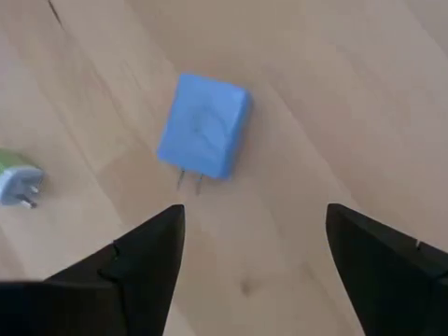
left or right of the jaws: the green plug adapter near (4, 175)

left

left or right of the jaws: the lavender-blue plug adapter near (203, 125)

left

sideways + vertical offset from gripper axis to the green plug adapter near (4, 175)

16.4 cm left and 2.1 cm down

